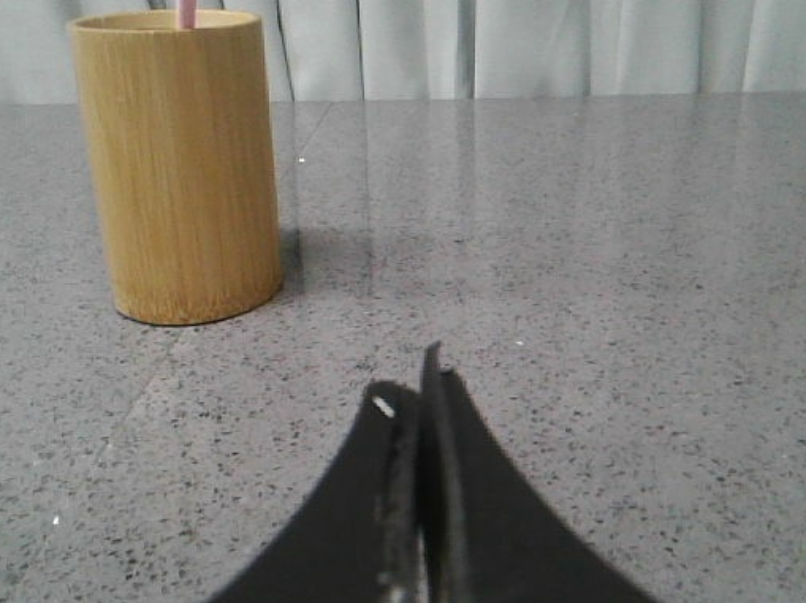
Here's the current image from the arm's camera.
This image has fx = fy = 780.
For my lab report, what is the width of the tall yellow-brown bamboo cylinder located at column 173, row 98? No need to be exact.
Approx. 8 centimeters
What is the longest dimension of the tall yellow-brown bamboo cylinder located at column 173, row 98? No need to be exact.
Approx. 15 centimeters
